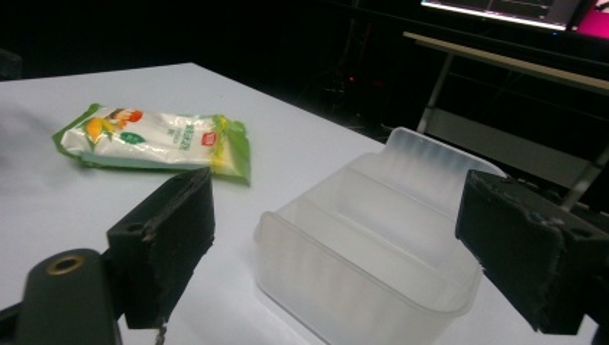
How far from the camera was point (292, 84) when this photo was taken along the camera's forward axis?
1955 millimetres

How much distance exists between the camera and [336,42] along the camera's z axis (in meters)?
1.769

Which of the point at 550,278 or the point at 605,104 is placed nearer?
the point at 550,278

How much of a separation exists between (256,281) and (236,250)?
3.8 centimetres

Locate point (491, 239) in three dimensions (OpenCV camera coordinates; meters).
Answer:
(0.050, 0.018, 0.082)

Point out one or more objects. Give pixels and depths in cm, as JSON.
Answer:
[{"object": "bin", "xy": [372, 243], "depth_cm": 23.6}]

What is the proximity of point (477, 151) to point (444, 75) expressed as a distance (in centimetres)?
46.3

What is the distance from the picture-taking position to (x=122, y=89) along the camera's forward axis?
21.40 inches

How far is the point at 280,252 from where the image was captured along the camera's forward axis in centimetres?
20.5

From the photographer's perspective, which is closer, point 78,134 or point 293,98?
point 78,134

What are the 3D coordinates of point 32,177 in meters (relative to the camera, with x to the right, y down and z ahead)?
(-0.278, 0.006, 0.317)

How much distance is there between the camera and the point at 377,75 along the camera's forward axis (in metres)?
2.050

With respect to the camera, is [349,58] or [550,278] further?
[349,58]

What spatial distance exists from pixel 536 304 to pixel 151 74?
2.345ft

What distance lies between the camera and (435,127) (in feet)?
5.645

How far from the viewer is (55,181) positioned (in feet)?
1.043

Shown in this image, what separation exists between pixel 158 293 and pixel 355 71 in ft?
6.954

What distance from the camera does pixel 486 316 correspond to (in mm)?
269
